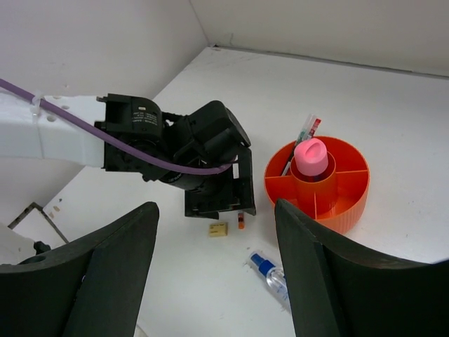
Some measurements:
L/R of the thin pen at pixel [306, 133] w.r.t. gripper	right
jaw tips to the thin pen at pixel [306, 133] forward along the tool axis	24 cm
